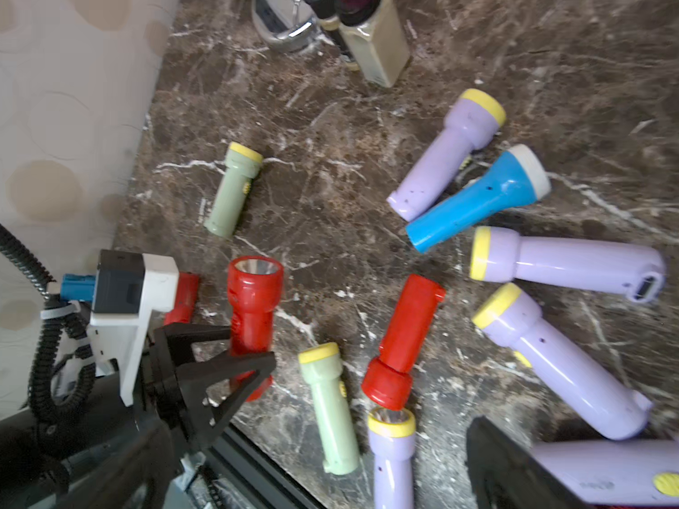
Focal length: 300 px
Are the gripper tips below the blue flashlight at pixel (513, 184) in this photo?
yes
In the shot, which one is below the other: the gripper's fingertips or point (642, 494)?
point (642, 494)
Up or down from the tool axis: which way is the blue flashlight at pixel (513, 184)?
up
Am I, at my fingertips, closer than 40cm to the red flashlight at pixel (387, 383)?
yes
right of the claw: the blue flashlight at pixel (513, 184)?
yes
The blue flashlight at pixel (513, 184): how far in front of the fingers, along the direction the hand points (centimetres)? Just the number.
18.9
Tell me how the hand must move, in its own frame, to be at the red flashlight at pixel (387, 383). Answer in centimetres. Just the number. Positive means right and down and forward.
[6.4, 13.2, 14.6]
